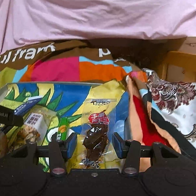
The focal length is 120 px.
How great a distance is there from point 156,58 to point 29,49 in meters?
0.54

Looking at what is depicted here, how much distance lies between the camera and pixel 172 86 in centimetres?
26.6

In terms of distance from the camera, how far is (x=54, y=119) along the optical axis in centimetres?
23.5

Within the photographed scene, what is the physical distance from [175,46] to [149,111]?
35.0 cm

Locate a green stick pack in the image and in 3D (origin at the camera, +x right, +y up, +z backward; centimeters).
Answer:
[62, 128], at (-5.9, -5.2, -19.7)

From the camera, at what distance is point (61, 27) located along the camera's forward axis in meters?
0.44

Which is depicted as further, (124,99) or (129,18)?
(129,18)

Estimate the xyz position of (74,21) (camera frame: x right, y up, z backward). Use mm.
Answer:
(-96, 315, -428)

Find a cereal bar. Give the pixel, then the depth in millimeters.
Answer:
[34,126], 177 millimeters

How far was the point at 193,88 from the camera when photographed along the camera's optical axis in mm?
202

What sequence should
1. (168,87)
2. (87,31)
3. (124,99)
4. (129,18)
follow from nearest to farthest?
(124,99) → (168,87) → (129,18) → (87,31)

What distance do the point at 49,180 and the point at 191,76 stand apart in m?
0.41

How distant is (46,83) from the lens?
30.3 centimetres

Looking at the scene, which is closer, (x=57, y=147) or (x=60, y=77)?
(x=57, y=147)

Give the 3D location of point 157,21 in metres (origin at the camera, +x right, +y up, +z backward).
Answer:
(0.222, 0.288, -0.350)

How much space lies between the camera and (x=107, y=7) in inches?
14.62

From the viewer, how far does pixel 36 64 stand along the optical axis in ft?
1.14

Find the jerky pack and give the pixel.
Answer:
(96, 133)

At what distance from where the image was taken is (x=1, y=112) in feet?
0.33

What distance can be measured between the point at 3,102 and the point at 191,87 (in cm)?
48.4
